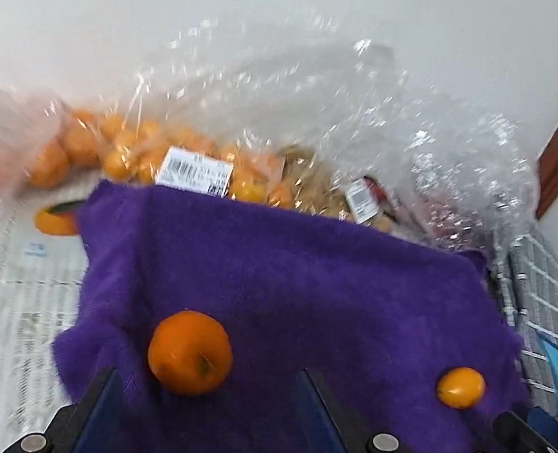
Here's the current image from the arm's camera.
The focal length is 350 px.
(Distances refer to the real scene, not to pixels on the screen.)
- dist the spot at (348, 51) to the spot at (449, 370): 12.5 in
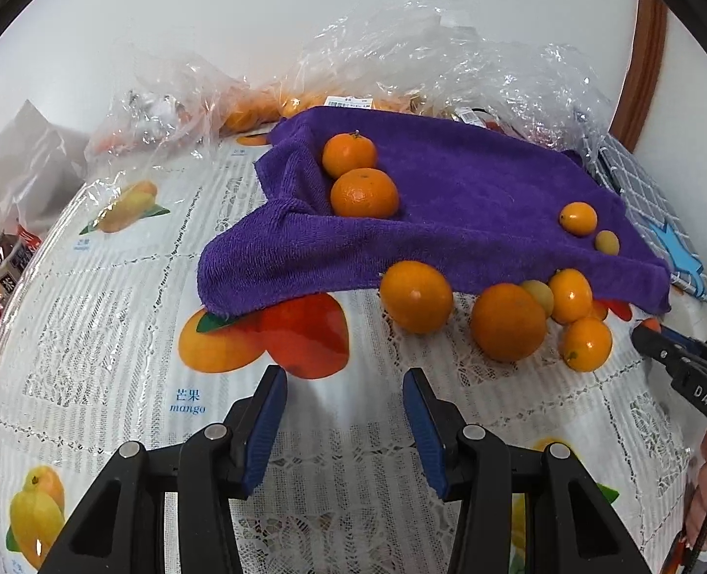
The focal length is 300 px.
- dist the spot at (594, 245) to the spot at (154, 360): 13.5 in
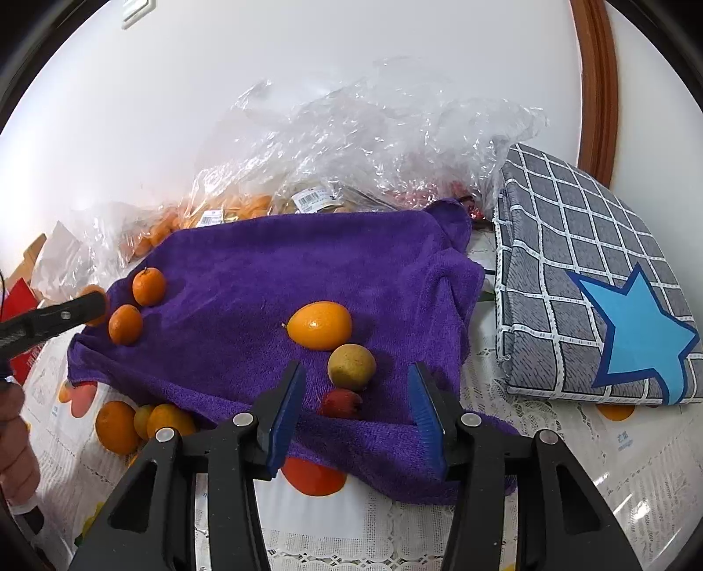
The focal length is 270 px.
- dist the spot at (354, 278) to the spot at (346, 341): 3.1 in
